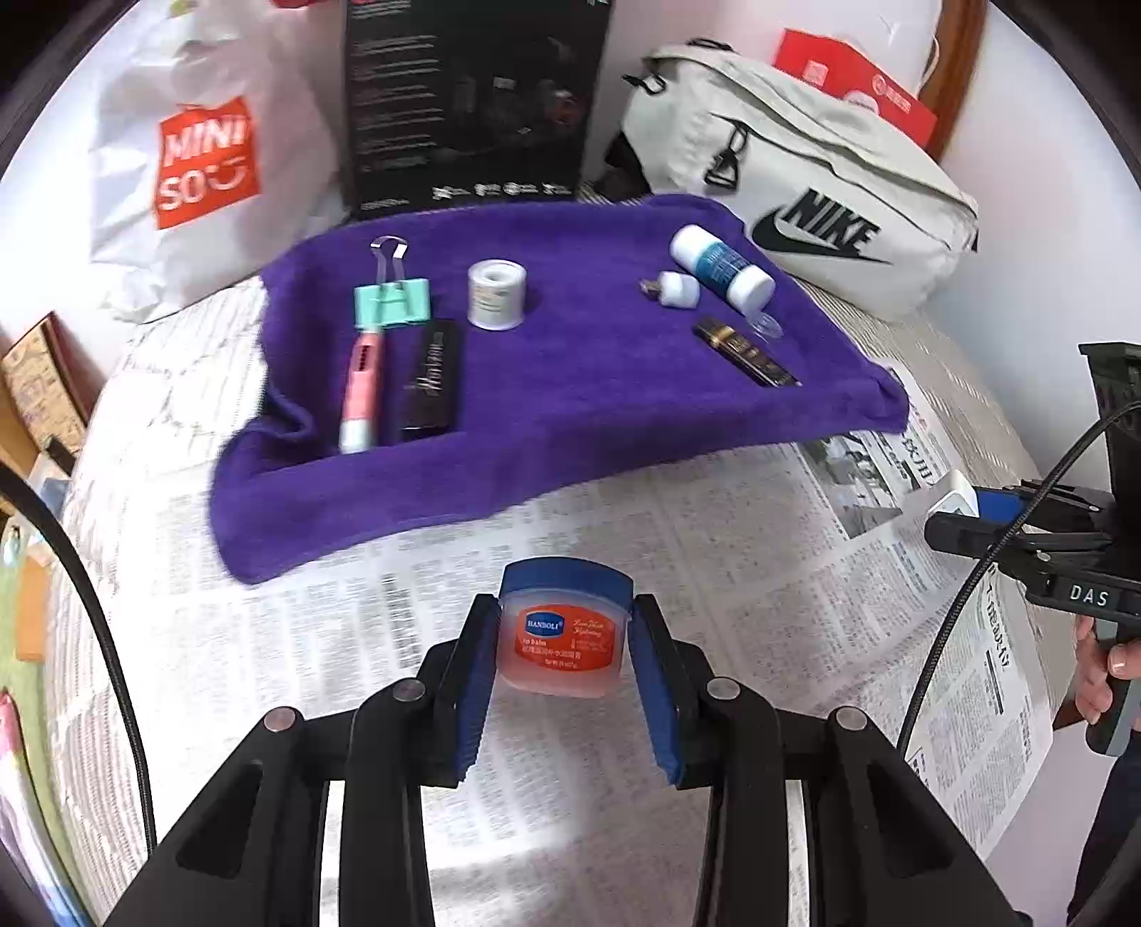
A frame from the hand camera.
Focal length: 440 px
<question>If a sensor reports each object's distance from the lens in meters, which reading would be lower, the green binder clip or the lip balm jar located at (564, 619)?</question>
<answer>The lip balm jar.</answer>
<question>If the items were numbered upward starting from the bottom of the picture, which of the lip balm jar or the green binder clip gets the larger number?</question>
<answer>The green binder clip.</answer>
